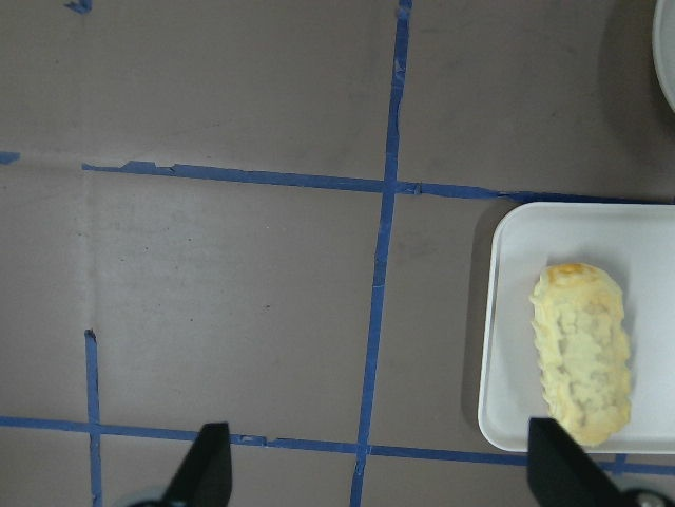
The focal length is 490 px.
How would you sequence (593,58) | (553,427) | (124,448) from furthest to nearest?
(124,448)
(593,58)
(553,427)

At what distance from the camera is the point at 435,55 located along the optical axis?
37.6 centimetres

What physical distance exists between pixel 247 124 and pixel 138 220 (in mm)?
121

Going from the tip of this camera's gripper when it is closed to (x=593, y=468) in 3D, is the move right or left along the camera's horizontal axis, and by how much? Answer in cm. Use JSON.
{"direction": "right", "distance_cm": 4.7}

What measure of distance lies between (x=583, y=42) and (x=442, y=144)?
0.129m

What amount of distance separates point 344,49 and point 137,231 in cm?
22.3

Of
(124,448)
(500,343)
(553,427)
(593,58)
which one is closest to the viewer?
(553,427)

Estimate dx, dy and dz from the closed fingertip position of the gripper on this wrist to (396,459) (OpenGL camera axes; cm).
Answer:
(4.0, -13.1, -28.9)

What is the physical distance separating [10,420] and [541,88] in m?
0.542

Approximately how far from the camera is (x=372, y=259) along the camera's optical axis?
41.0 cm

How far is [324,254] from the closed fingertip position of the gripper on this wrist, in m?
0.257

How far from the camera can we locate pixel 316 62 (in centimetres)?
37.8

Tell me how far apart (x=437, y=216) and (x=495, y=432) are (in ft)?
0.664

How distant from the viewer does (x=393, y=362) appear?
1.407 ft

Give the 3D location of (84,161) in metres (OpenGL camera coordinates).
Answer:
(-0.206, 0.075, -0.396)

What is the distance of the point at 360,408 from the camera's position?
0.438 metres

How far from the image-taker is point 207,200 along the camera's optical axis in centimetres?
40.1

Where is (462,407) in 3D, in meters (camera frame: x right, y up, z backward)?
(0.109, -0.137, -0.437)

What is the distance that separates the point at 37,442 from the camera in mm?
451

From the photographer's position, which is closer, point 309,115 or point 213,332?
point 309,115

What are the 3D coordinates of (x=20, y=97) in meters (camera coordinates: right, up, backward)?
(-0.253, 0.123, -0.386)

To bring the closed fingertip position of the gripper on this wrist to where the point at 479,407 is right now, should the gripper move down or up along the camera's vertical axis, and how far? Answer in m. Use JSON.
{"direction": "down", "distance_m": 0.076}

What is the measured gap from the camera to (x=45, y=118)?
0.389 meters

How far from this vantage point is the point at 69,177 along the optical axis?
0.399 metres

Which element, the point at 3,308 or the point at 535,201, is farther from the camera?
the point at 3,308

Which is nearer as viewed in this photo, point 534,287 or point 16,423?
point 534,287

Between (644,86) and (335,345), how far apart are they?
0.322 meters
